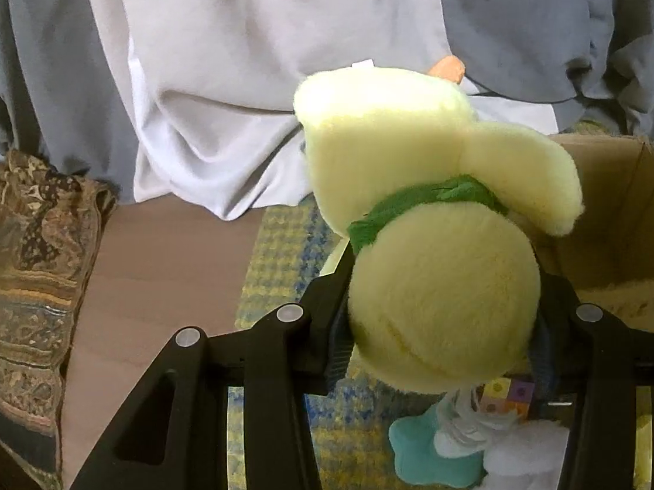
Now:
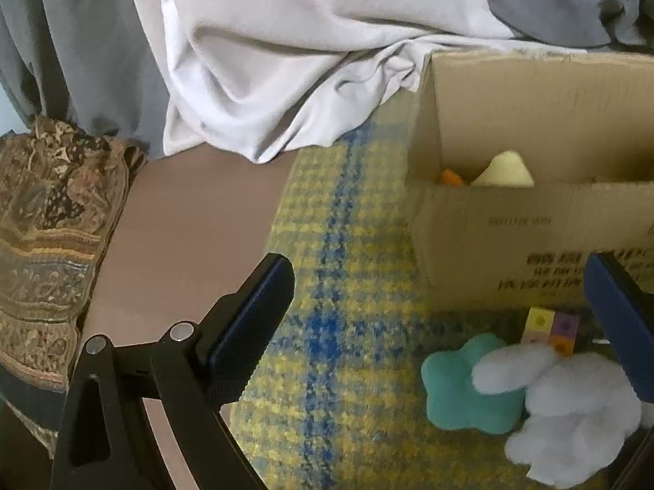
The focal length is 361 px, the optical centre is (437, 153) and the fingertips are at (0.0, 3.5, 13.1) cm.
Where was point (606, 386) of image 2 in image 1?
[556, 451]
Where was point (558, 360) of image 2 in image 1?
[513, 428]
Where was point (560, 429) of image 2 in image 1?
[514, 487]
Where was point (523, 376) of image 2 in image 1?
[481, 440]
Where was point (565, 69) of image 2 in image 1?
[524, 149]
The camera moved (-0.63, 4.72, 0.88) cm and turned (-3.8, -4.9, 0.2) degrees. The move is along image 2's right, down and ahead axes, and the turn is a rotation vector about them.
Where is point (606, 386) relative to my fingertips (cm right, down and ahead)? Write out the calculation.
In image 1: (556, 451)
Lens distortion: too large to triangulate
Depth by eye ≈ 16.6 cm
Right of the camera ≈ 10.2 cm
Down from the camera ≈ 14.0 cm
Offset = (right, down, depth) - fingertips = (10.2, 14.0, 16.6) - (0.0, 3.5, 13.1) = (10.2, 10.5, 3.5) cm
Would the fingertips close on that exact spot? no
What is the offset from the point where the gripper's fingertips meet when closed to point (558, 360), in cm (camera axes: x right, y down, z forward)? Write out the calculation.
In image 1: (513, 428)
Lens distortion: too large to triangulate
Depth by eye ≈ 19.3 cm
Right of the camera ≈ 7.7 cm
Down from the camera ≈ 13.1 cm
Offset = (right, down, depth) - fingertips = (7.7, 13.1, 19.3) - (0.0, 3.5, 13.1) = (7.7, 9.6, 6.2) cm
Would the fingertips close on that exact spot? no
